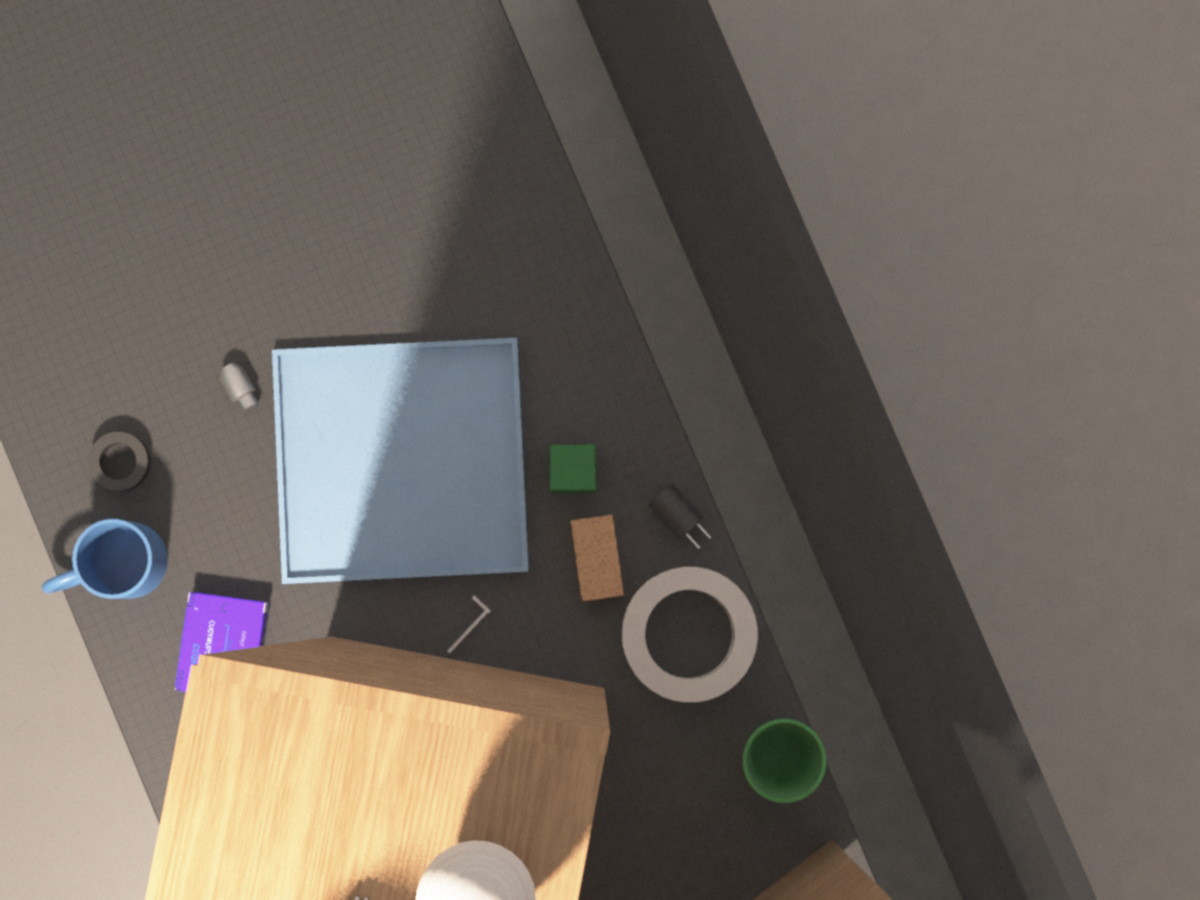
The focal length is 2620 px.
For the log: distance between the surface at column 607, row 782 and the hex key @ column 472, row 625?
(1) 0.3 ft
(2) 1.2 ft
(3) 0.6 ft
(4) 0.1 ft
3
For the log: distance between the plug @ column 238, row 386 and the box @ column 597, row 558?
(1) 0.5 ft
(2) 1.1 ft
2
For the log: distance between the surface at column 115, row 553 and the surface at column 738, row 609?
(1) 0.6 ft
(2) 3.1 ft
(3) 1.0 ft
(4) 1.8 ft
4
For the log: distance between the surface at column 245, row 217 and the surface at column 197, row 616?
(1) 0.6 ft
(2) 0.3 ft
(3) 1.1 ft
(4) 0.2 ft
3
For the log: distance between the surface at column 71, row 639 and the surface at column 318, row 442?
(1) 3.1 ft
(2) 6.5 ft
1
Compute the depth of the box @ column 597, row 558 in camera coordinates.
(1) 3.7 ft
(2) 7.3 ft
2
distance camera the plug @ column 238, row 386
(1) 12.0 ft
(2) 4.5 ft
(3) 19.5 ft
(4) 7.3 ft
4
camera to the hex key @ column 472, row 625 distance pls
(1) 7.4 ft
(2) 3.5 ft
1
